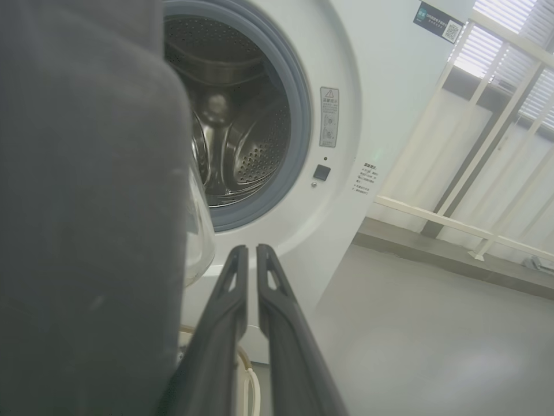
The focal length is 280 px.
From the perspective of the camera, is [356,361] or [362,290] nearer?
[356,361]

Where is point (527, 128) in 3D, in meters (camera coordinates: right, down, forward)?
(1.281, -0.407, 1.508)

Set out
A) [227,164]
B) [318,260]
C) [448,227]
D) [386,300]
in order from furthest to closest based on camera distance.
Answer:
[448,227], [386,300], [227,164], [318,260]

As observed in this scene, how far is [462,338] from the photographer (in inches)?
41.84

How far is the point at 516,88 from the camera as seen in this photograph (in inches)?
55.12

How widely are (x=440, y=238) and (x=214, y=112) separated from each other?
1658 mm

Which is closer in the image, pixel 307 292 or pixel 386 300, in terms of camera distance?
pixel 307 292

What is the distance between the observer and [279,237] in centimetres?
49.6

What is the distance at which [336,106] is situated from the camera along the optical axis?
1.379 feet

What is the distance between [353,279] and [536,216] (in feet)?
4.429

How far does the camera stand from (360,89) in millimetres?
398

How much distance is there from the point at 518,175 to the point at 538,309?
2.431 feet

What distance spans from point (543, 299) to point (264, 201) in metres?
2.121

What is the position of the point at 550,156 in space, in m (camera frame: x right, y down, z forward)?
(1.431, -0.267, 1.530)

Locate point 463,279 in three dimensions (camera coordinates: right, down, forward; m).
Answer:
(1.002, 0.387, 1.558)

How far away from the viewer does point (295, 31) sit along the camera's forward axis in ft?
1.229

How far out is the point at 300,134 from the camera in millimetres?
430

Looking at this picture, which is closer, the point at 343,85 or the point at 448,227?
the point at 343,85

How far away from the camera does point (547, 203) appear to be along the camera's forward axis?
5.514 feet

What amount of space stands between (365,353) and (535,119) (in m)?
1.496

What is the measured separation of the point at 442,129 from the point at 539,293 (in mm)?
1188

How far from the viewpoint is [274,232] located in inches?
19.40

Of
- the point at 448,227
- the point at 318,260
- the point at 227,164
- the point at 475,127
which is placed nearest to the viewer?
the point at 318,260
